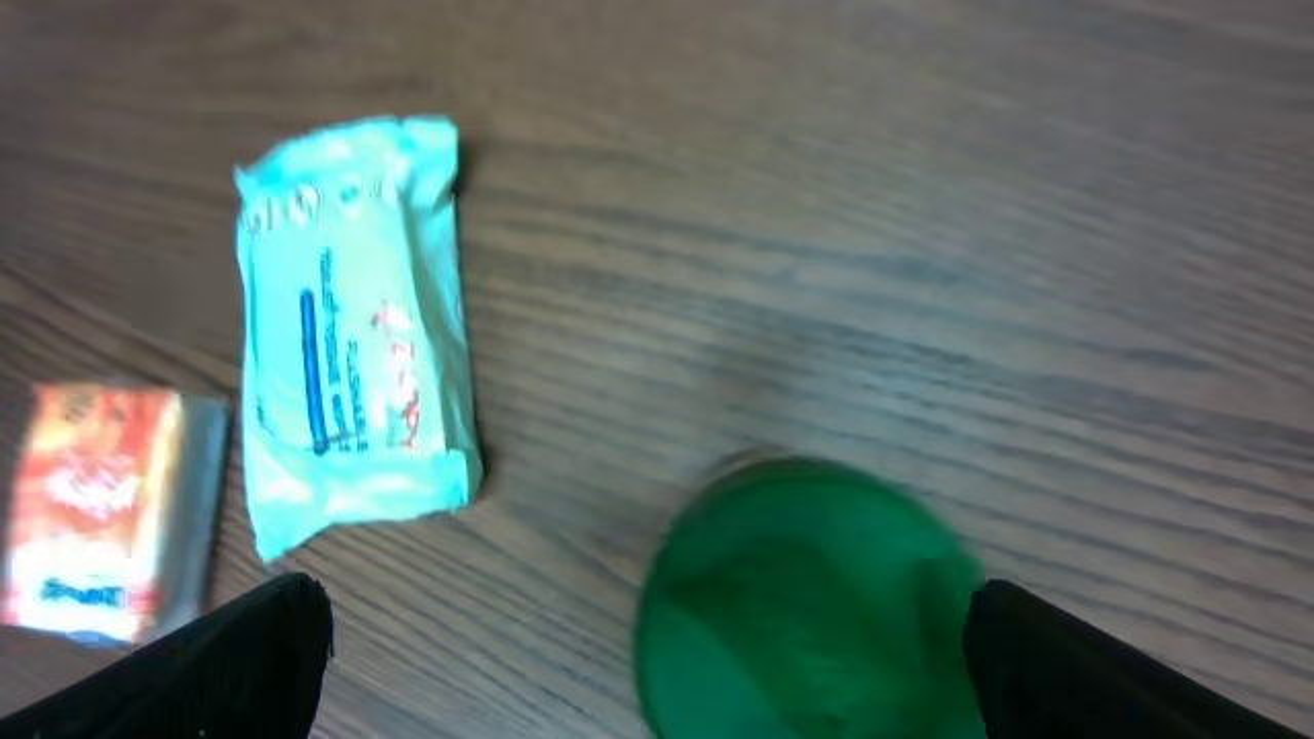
Give me a length estimate for the teal wipes packet seen at column 354, row 329. Round it.
=> 12 cm.
In the real world, how wide is the teal wipes packet seen at column 354, row 329? Round it.
=> 6 cm.
what depth is the teal wipes packet seen at column 354, row 329 at
Round it.
=> 19 cm.
Depth to the small orange packet seen at column 99, row 514, please. Round it.
=> 20 cm.
